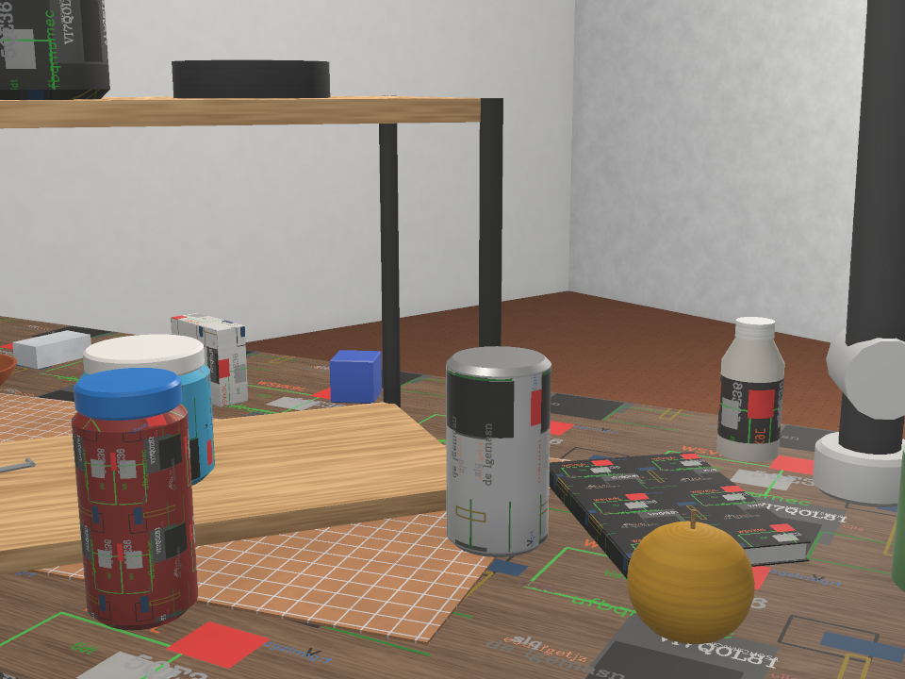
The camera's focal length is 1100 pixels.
what is distance between the block at (51, 349) and the can at (498, 450) ~67.7 cm
what is distance between the book at (666, 497) and the surface at (750, 533) ~7.5 cm
what is distance between the surface at (760, 7) and the surface at (812, 575) ~368.0 cm
what is distance between the surface at (137, 112) and the surface at (271, 429) ~33.1 cm
what is distance between the surface at (200, 383) and the surface at (714, 403) ~261.1 cm
Tell me how far into the scene the book at (666, 497) sits, measured from the camera. ~74.9 cm
